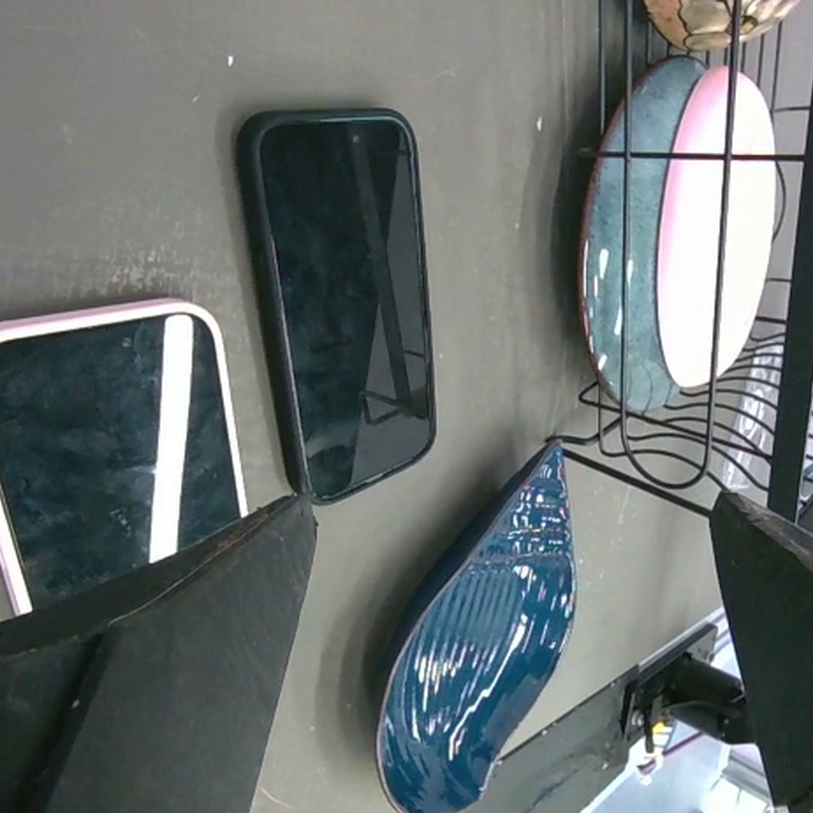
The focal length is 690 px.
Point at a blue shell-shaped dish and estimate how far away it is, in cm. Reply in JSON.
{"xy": [486, 625], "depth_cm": 38.1}
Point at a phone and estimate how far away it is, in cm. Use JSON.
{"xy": [95, 417], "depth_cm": 20.5}
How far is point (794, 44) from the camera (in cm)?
57.2
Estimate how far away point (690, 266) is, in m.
0.380
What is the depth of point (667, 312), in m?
0.386
